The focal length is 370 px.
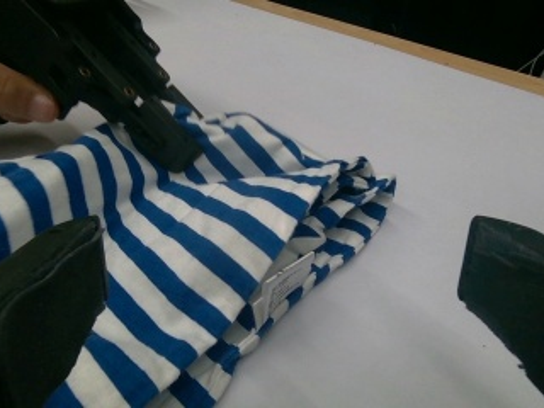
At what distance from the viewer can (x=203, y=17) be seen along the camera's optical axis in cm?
46.8

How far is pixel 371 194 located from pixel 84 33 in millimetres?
175

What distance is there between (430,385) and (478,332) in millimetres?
33

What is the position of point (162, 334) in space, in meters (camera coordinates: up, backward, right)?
(-0.047, -0.130, -0.039)

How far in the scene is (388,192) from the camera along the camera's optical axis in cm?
20.3

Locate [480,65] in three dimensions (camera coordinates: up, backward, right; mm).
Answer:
(156, -427, 234)

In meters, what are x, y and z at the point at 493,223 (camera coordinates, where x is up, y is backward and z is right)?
(-0.004, -0.082, 0.048)

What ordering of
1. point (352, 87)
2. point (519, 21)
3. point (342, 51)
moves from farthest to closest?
point (519, 21) → point (342, 51) → point (352, 87)

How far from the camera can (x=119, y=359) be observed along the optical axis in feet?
0.400

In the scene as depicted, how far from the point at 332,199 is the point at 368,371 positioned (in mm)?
81

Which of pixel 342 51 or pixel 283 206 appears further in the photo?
pixel 342 51

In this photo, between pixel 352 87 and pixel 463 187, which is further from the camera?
pixel 352 87

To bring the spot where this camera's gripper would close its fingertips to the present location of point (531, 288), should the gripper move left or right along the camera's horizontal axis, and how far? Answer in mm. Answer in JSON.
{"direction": "right", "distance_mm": 47}

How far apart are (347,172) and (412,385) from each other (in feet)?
0.314

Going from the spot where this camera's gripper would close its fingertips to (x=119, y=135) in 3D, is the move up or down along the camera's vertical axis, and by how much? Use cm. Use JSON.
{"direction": "up", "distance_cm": 4.2}

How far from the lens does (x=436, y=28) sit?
4.874ft

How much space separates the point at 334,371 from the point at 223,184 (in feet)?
0.309

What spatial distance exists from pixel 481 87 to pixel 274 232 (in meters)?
0.288

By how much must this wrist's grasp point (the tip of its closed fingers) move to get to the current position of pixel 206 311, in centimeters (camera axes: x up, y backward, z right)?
(-3.4, -2.3, -2.7)

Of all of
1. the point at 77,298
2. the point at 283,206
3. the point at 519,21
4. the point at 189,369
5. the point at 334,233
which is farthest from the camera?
the point at 519,21

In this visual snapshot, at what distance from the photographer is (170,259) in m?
0.150

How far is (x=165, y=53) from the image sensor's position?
0.374 meters

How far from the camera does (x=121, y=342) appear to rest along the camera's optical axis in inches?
5.01

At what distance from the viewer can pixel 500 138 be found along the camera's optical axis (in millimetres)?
271

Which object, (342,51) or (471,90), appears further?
(342,51)

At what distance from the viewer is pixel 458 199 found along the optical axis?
0.216 metres

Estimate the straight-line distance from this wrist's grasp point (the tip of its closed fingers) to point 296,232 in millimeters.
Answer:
59
